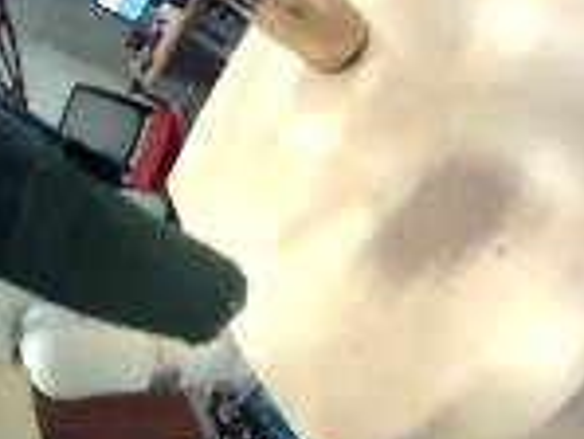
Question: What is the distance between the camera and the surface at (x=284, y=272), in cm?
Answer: 36.7 centimeters or so.

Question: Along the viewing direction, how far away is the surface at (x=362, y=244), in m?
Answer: 0.293 meters from the camera.

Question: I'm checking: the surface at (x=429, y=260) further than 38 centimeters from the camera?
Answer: No

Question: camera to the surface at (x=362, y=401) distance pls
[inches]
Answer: It's about 10.5 inches away.

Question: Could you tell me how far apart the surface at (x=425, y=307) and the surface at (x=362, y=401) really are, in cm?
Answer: approx 11.6 centimeters

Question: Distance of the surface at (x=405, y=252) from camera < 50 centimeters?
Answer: Yes

